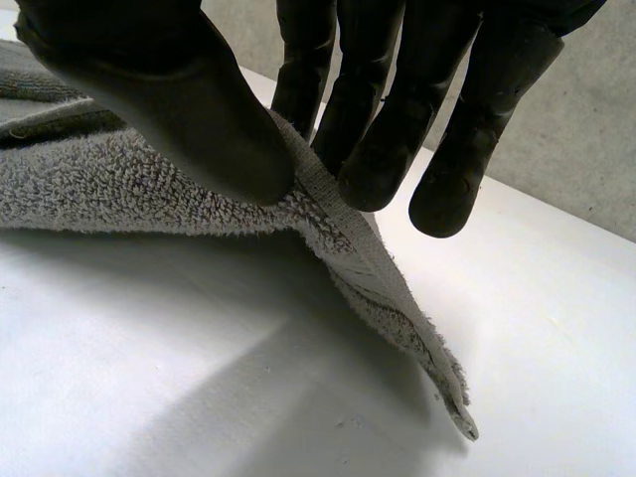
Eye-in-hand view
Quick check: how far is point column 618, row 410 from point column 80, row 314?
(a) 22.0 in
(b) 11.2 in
b
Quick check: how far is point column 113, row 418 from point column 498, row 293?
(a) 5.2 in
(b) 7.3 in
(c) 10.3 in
c
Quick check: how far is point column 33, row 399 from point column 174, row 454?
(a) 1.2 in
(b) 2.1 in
b
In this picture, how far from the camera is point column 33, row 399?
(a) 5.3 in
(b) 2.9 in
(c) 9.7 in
a
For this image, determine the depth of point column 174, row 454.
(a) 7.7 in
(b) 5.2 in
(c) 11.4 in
b
